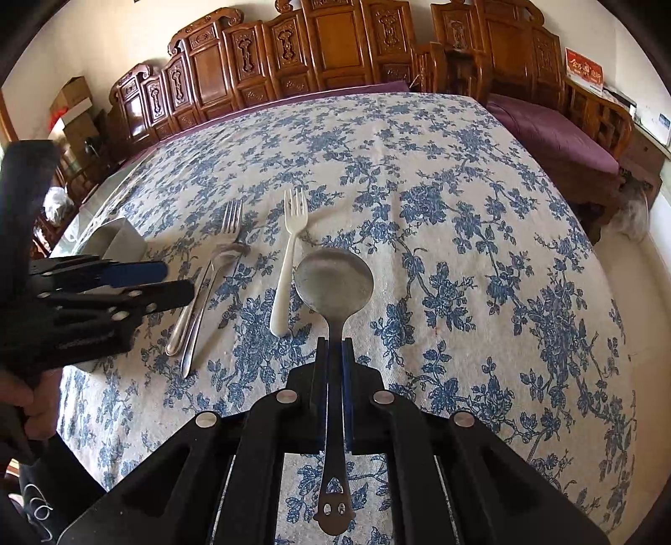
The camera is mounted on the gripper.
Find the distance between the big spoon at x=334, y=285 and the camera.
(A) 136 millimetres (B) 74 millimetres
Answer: (A) 136 millimetres
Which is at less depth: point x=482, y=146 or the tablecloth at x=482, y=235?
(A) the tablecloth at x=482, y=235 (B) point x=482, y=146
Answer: (A) the tablecloth at x=482, y=235
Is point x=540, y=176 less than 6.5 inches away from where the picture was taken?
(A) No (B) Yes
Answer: (A) No
